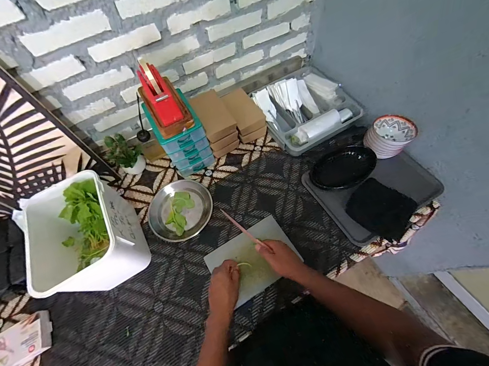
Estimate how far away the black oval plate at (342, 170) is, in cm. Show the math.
Edge pixels: (311, 182), (375, 155)
Actual span ≈ 23.4 cm
Apparent span = √((375 − 311)² + (182 − 155)²) = 69 px
Focal length ≈ 210 px
Depth = focal length × actual span / apparent span = 210 × 23.4 / 69 = 71.2 cm
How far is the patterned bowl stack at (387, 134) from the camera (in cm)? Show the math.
Edge pixels: (377, 158), (413, 122)
Actual span ≈ 16.6 cm
Apparent span = √((413 − 377)² + (158 − 122)²) = 51 px
Depth = focal length × actual span / apparent span = 210 × 16.6 / 51 = 68.4 cm
